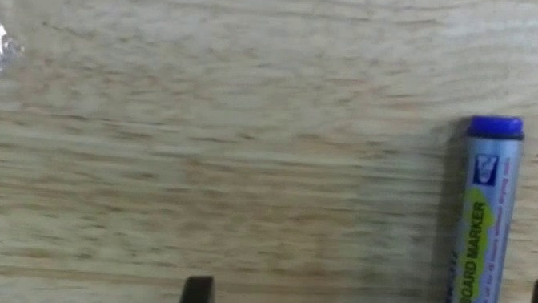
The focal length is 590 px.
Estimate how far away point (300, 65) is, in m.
0.200
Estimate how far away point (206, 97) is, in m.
0.201
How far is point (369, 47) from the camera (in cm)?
20.0
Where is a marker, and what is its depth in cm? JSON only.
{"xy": [495, 132], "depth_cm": 19.3}
